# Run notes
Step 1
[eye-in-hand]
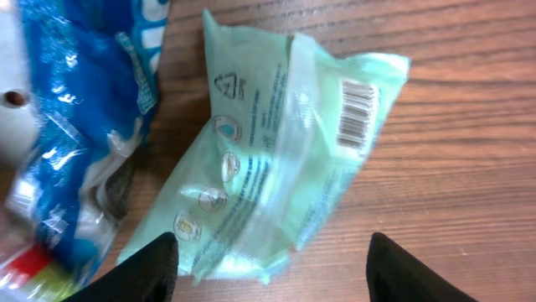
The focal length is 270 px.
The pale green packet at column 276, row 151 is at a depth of 10.7 cm.
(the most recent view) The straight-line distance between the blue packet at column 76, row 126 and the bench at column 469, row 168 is 19.4 cm.
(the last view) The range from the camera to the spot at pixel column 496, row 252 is 17.7 cm.
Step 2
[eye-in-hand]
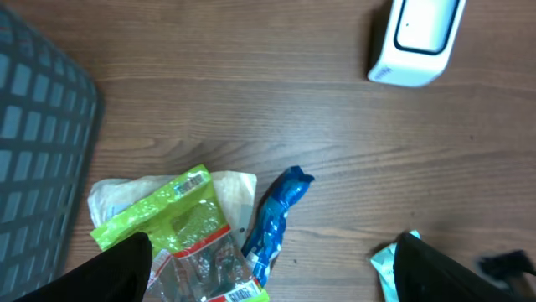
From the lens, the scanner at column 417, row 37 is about 34.9 cm away.
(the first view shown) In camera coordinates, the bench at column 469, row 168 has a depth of 15.5 cm.
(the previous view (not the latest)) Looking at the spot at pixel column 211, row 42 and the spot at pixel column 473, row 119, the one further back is the spot at pixel column 473, row 119.
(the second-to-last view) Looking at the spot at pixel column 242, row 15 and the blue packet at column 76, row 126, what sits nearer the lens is the blue packet at column 76, row 126.
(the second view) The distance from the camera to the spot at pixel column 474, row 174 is 41.3 cm.
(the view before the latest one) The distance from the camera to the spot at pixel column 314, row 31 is 12.6 cm.
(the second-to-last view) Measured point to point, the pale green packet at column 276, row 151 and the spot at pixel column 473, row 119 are 11.5 cm apart.
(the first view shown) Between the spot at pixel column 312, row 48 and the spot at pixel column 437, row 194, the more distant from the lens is the spot at pixel column 437, row 194.
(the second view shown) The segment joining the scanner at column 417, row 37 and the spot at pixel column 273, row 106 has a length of 20.7 cm.
